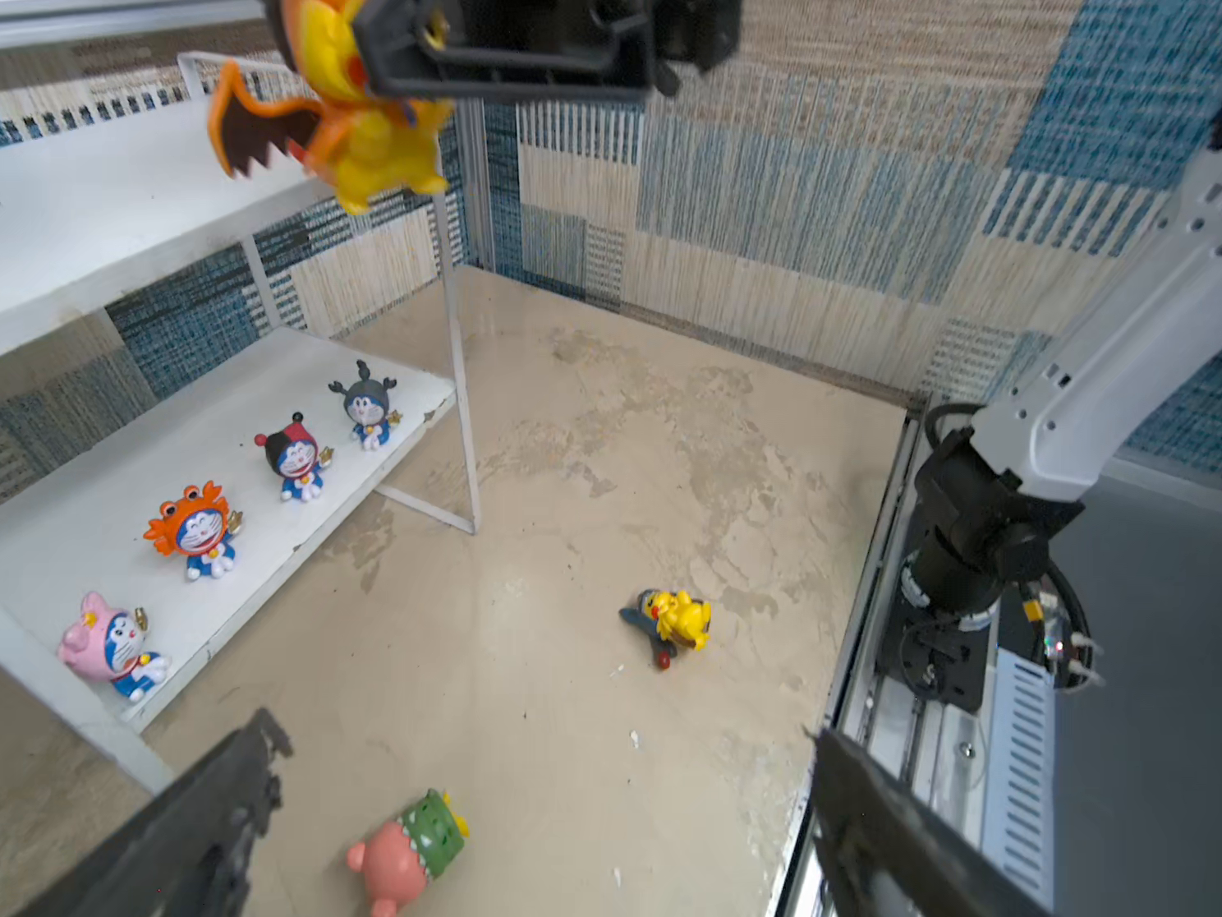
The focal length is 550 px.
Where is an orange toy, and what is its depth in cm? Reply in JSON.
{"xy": [194, 528], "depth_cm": 29.0}
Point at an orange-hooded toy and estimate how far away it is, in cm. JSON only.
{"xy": [364, 141], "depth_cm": 14.3}
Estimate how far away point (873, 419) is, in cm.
66.1
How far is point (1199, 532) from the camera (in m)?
0.531
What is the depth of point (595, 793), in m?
0.381
